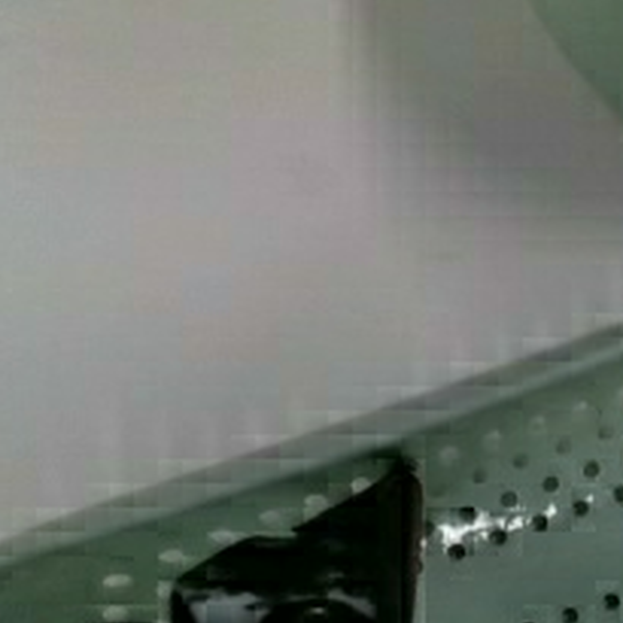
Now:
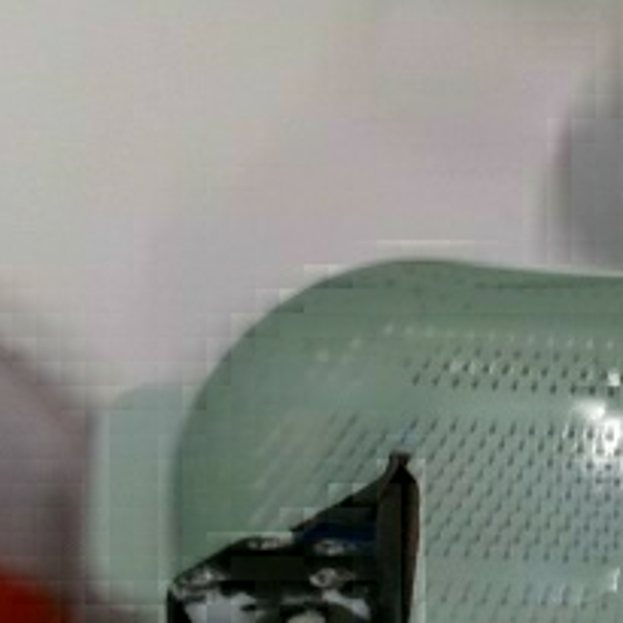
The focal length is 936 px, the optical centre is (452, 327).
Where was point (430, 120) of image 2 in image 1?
out of view
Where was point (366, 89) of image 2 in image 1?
out of view
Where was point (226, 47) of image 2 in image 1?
out of view
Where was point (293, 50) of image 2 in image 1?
out of view
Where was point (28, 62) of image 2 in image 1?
out of view
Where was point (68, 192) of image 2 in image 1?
out of view
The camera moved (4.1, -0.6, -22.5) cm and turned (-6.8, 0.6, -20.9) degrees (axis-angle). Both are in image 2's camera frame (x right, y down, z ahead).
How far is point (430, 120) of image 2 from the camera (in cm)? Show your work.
Same point in image 1: out of view, so can't triangulate
Depth by eye: about 37.3 cm
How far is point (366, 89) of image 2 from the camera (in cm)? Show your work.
Same point in image 1: out of view, so can't triangulate
Depth by eye: about 37.3 cm
